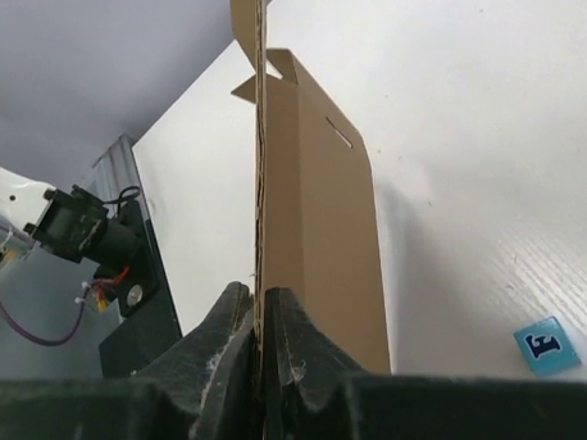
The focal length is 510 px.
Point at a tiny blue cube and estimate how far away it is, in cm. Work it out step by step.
Pixel: (545, 344)
Edges: (535, 324), (558, 371)
Size in pixels = √((558 − 535)² + (371 − 324)²) = 52 px
Real size ≈ 3.2 cm
Depth = focal length × real size ÷ size in pixels = 510 × 3.2 ÷ 52 = 31.4 cm
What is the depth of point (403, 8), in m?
0.59
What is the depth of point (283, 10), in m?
0.76
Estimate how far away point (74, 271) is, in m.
0.81
